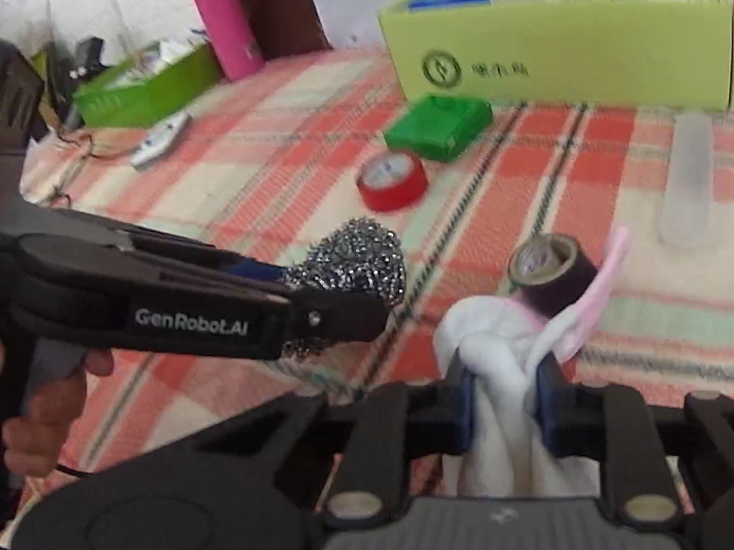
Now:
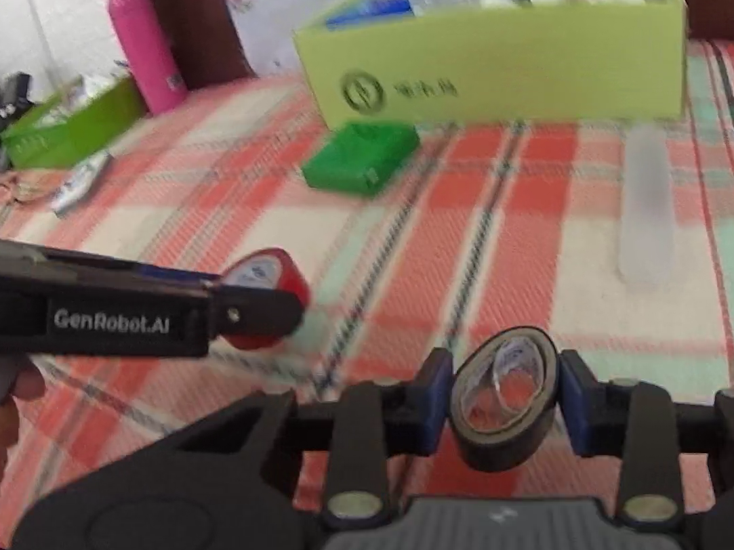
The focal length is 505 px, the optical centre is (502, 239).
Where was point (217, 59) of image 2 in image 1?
[295, 32]
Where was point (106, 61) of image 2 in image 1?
[182, 29]
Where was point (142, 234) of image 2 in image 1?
[226, 187]
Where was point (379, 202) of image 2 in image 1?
[455, 167]
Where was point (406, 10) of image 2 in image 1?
out of view
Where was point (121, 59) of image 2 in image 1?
[198, 27]
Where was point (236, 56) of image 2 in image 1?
[314, 30]
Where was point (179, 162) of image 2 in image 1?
[261, 124]
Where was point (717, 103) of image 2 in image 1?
out of view
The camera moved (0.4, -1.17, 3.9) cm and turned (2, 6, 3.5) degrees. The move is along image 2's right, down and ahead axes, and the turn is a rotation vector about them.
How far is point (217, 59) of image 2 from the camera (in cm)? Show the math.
In image 1: (295, 32)
Lens distortion: too large to triangulate
Depth ≈ 56.6 cm
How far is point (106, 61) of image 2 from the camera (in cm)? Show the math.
In image 1: (182, 29)
Lens distortion: too large to triangulate
Depth ≈ 61.6 cm
